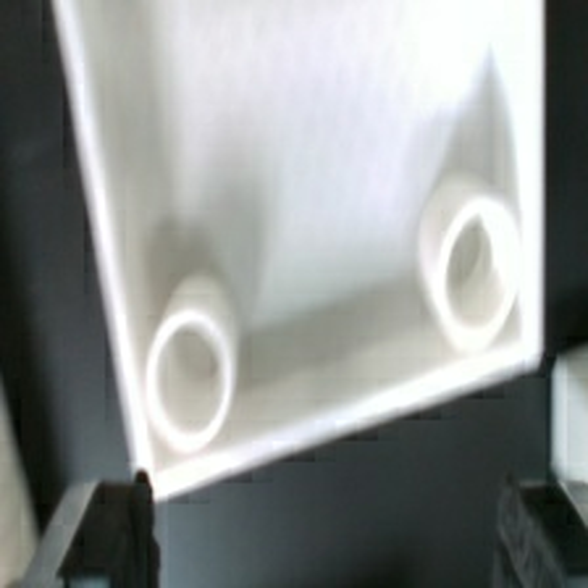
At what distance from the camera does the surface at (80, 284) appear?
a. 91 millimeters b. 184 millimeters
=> b
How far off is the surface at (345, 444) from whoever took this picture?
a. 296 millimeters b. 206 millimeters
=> b
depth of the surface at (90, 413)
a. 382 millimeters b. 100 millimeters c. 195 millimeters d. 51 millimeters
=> c
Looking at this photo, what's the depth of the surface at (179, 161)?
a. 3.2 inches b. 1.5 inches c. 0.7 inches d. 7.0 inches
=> d
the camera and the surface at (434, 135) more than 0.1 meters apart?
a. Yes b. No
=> a
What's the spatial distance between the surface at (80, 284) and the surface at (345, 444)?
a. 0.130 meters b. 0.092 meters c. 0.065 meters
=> a
